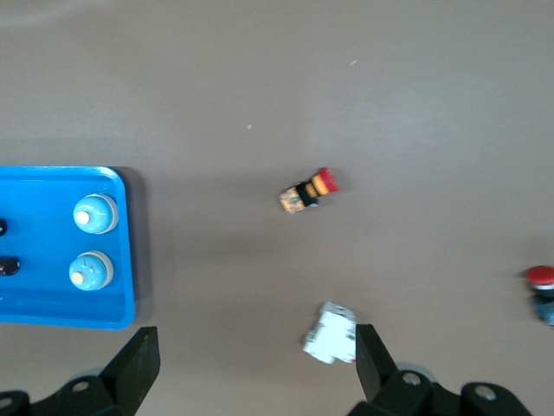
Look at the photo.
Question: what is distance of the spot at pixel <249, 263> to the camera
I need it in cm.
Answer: 52.0 cm.

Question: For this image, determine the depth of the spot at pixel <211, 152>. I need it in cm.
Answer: 49.9 cm.

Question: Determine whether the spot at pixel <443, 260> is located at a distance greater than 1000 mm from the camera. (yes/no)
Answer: No.

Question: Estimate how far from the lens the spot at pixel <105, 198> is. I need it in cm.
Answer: 52.1 cm.

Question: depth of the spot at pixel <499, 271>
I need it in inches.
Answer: 18.4 in.

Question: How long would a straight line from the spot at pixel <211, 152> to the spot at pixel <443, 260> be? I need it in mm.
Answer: 371 mm.

